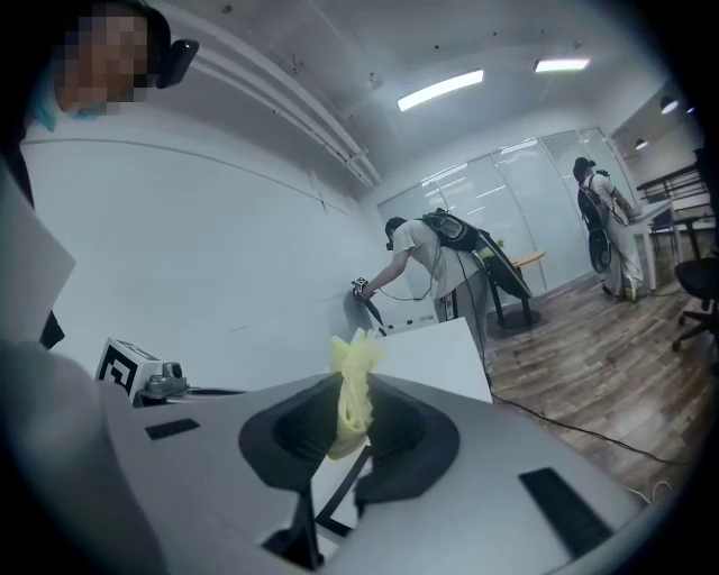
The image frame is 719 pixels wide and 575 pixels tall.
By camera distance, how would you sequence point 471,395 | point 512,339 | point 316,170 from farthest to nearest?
point 316,170
point 512,339
point 471,395

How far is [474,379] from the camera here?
0.310 metres

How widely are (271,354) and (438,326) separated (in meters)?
0.824

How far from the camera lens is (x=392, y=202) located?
2.614m

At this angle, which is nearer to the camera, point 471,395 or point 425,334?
point 471,395

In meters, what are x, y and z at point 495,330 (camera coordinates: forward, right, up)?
(1.674, 1.649, -0.490)

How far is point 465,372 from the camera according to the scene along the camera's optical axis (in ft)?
1.140

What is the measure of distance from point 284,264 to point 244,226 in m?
0.348

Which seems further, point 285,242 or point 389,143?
point 389,143

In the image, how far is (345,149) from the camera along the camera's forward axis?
5.764 feet

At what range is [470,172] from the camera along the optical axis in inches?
79.81

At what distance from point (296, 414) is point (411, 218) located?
2882 millimetres

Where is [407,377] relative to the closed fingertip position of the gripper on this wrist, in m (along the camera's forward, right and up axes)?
(0.329, 0.145, -0.194)

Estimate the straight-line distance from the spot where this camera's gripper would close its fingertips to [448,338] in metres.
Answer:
0.573

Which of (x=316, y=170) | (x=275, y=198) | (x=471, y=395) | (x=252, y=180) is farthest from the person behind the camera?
(x=316, y=170)

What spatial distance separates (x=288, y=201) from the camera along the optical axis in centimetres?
127.7

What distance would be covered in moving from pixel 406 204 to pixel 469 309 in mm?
2212

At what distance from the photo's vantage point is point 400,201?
2.560 metres

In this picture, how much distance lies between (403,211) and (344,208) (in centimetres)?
101.1

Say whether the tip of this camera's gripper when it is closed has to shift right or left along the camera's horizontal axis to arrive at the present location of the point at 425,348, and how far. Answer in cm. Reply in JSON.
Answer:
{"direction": "right", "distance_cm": 24.6}

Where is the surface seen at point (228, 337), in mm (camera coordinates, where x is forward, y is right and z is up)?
(637, -578, -213)

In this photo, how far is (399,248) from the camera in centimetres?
105.0

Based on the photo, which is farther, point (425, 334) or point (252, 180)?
point (252, 180)

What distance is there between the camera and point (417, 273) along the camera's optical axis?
102.31 inches

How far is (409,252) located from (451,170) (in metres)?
2.274

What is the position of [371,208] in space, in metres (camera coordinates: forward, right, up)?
(2.749, 0.228, 1.404)

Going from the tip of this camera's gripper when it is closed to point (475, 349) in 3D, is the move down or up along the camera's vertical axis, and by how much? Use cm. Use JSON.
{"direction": "down", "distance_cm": 11.9}
